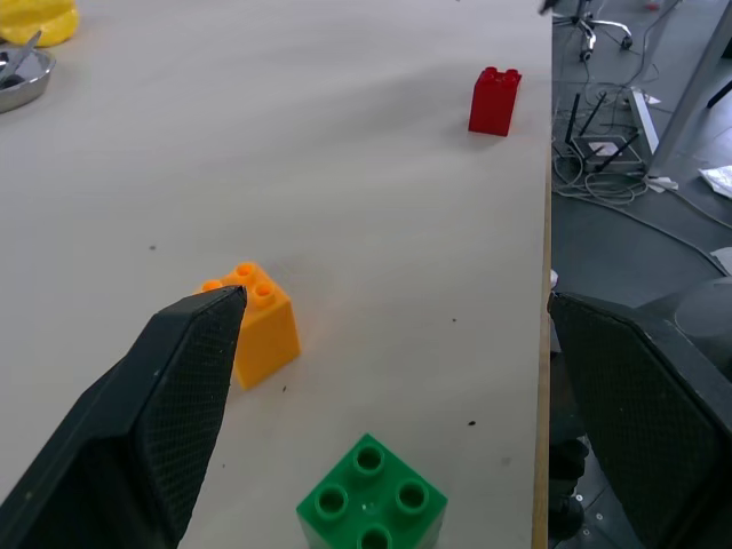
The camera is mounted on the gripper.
point (536, 447) depth	167 millimeters
nearer to lens (point (503, 327) / point (183, 476))	point (183, 476)
3D dist point (490, 85) to point (183, 476)	323 millimeters
